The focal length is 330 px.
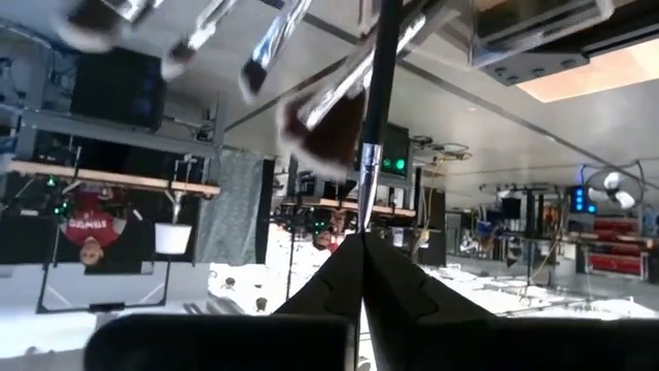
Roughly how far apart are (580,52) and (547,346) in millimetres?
250

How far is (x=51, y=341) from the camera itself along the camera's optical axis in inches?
99.32

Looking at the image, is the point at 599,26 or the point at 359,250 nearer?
the point at 359,250

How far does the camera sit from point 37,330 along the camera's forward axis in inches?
97.40

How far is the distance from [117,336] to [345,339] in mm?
24

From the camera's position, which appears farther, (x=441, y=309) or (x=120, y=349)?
(x=441, y=309)

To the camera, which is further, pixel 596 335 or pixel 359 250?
pixel 359 250

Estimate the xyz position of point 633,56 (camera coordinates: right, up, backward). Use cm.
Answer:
(20.1, 8.8, -22.0)

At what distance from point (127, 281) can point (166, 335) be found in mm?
3188

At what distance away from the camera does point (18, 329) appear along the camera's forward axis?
7.943 ft

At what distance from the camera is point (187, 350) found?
0.035 meters

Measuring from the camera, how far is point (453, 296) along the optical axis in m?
0.064

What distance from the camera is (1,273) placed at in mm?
2342

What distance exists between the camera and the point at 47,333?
250.4 cm

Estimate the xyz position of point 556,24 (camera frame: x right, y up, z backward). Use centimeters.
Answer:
(13.1, 9.6, -19.3)

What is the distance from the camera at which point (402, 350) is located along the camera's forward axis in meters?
0.064
